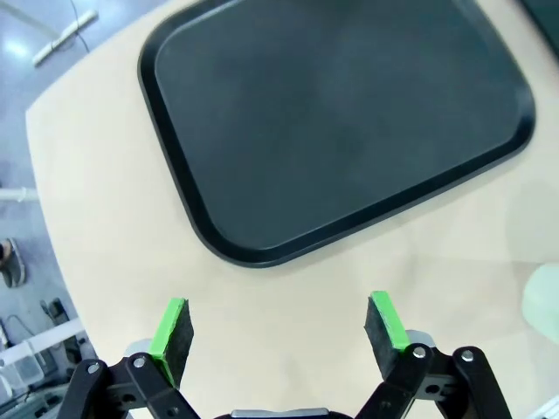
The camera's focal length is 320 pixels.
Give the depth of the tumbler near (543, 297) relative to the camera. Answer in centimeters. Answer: around 23.5 cm
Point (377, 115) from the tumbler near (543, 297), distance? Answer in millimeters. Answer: around 254 mm
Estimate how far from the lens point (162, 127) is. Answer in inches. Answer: around 10.5 in
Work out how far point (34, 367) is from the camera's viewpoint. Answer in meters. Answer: around 1.242 m
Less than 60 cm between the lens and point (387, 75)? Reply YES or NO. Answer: YES
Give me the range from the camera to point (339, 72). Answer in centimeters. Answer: around 25.6 cm
